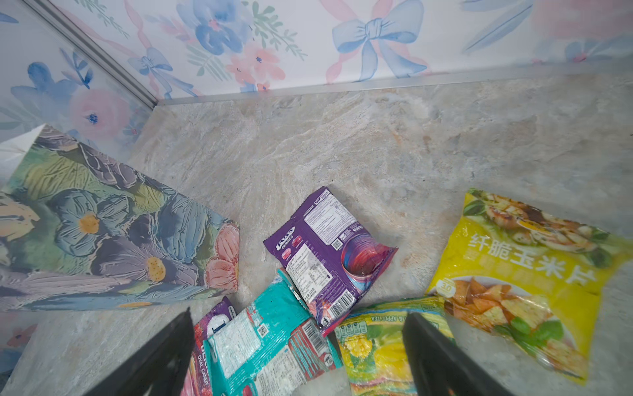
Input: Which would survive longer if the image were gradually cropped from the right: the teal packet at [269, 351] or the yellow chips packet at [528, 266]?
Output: the teal packet
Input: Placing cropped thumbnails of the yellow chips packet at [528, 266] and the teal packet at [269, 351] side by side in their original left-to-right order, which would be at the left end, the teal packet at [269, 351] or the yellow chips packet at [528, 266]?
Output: the teal packet
